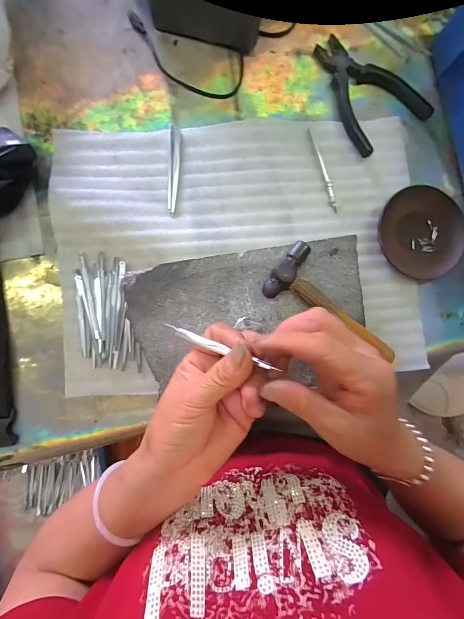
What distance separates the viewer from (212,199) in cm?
35.1

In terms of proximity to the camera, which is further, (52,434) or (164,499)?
(52,434)

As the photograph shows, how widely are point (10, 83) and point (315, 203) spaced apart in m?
0.392

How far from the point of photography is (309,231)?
358mm

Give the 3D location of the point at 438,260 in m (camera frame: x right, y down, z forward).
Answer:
(0.267, -0.064, 0.367)

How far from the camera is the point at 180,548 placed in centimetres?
20.4

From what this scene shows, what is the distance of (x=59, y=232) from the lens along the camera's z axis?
0.328m

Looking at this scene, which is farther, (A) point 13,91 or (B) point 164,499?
(A) point 13,91

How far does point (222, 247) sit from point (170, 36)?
0.899 ft

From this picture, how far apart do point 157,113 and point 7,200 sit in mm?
205

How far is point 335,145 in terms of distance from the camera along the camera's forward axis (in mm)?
362

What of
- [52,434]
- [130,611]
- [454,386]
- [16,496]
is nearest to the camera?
[130,611]

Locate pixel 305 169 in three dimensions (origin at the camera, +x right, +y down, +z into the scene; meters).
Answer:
(0.093, -0.178, 0.360)

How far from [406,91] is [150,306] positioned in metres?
0.420

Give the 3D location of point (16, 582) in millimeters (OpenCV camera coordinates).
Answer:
(-192, 243, 252)

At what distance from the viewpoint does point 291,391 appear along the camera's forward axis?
0.579 feet

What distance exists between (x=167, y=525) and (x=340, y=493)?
0.468ft

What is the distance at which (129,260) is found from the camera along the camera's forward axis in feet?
1.106

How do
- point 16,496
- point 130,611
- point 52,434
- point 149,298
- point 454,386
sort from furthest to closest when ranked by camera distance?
1. point 454,386
2. point 16,496
3. point 52,434
4. point 149,298
5. point 130,611

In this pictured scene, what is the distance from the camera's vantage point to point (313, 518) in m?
0.219

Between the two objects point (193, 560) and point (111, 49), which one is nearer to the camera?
point (193, 560)

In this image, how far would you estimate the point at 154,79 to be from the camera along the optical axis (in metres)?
0.350

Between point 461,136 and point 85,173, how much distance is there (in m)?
0.464
